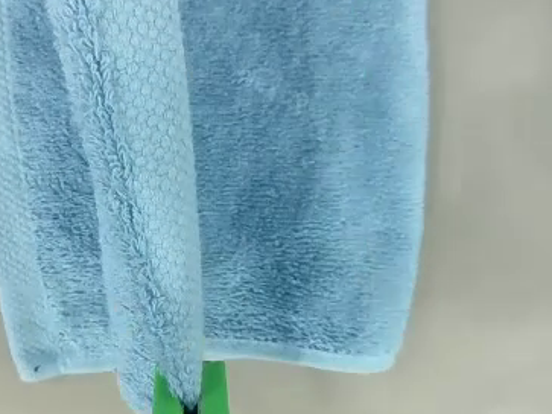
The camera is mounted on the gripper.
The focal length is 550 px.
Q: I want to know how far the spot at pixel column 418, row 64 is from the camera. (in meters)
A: 0.178 meters.
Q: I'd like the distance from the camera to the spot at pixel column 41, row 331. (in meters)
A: 0.181 meters.
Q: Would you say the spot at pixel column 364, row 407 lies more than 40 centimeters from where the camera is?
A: No.
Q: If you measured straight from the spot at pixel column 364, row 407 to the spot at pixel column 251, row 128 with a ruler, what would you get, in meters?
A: 0.125 meters.
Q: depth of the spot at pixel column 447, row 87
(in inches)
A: 7.6 inches.
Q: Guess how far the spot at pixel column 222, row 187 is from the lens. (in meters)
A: 0.180 meters.
